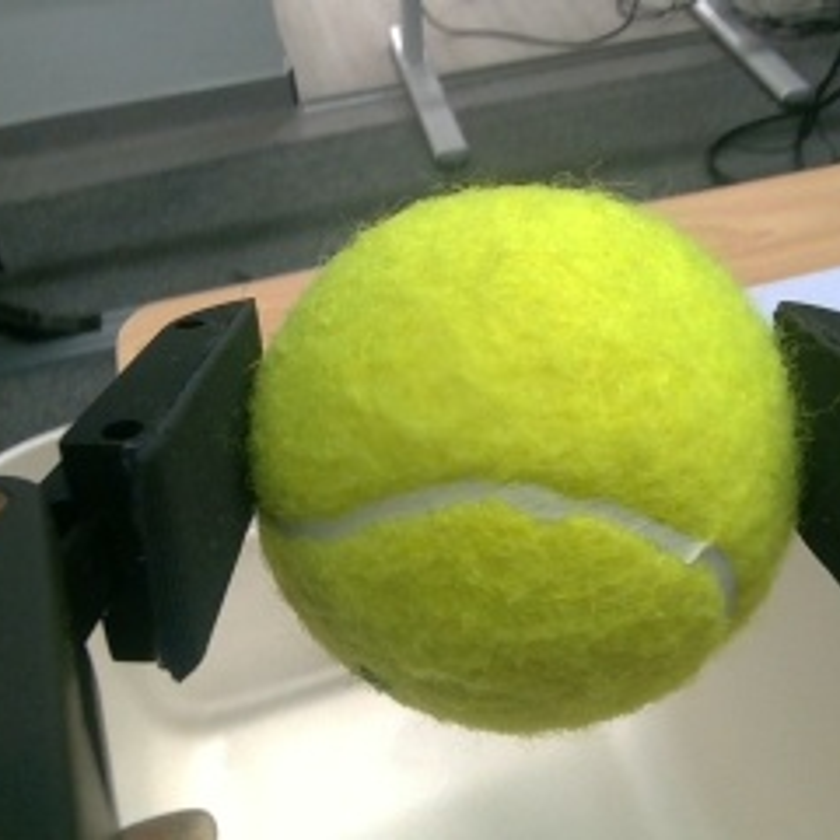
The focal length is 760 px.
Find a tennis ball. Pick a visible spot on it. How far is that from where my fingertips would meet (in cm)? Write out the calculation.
Where the fingertips would meet: pixel (498, 386), depth ≈ 10.8 cm
Tennis ball: pixel (523, 407), depth ≈ 8.1 cm
Forward = object depth - fingertip depth = 8.1 - 10.8 = -2.7 cm
Right of the fingertips ≈ 0.2 cm
Down from the fingertips ≈ 0.3 cm
Distance = sqrt(forward^2 + right^2 + down^2) = sqrt((-2.7)^2 + 0.2^2 + 0.3^2) = 2.7 cm
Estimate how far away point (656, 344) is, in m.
0.085
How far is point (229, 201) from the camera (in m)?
1.494
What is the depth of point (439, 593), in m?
0.084
